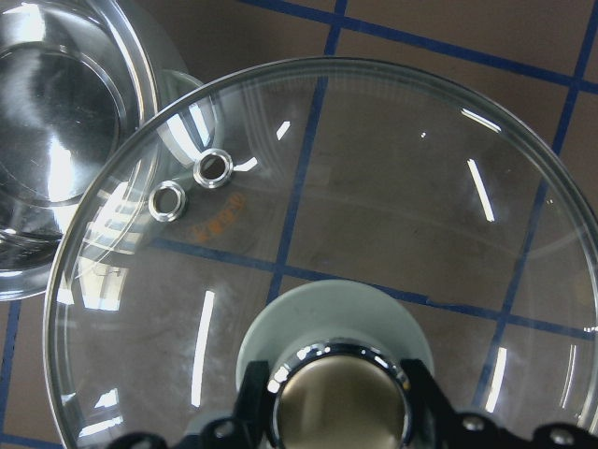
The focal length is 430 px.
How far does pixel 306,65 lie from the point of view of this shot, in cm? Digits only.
21
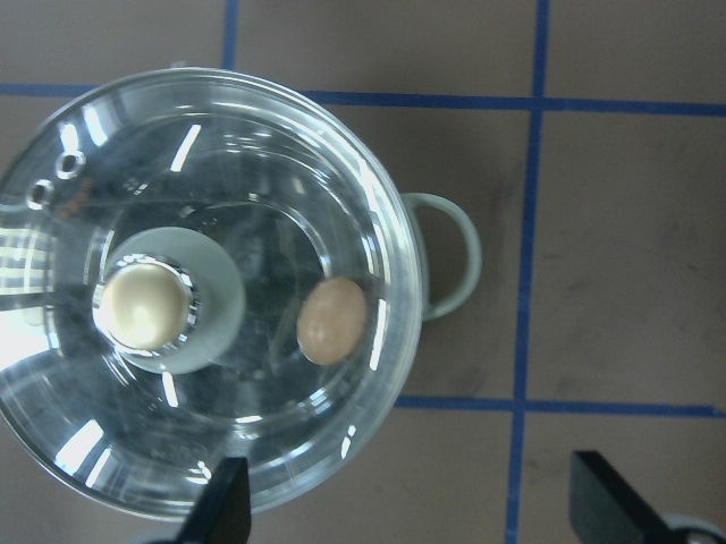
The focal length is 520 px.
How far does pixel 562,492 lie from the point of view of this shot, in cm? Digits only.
41
